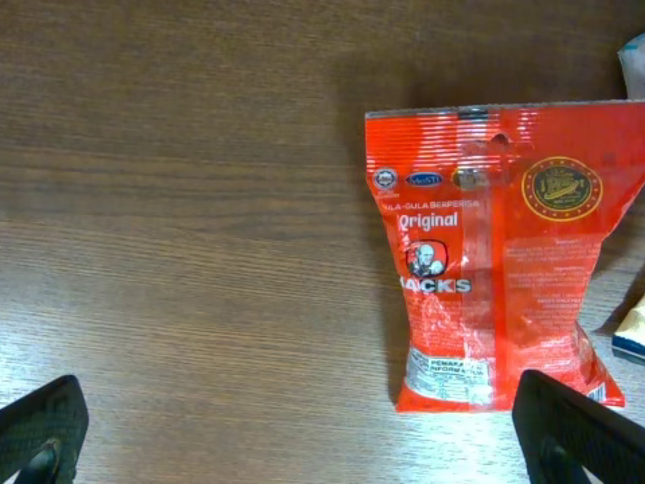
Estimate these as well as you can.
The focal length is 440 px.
1. In the direction the gripper is pointing, how far off is the red crinkly plastic snack packet?
(A) 0.10 m
(B) 0.06 m
(C) 0.18 m
(A) 0.10 m
2. For a straight-on approach to the red crinkly plastic snack packet, what lateral and vertical repositioning does the gripper need first?
(A) 0.08 m to the right and 0.02 m up
(B) 0.08 m to the left and 0.02 m up
(A) 0.08 m to the right and 0.02 m up
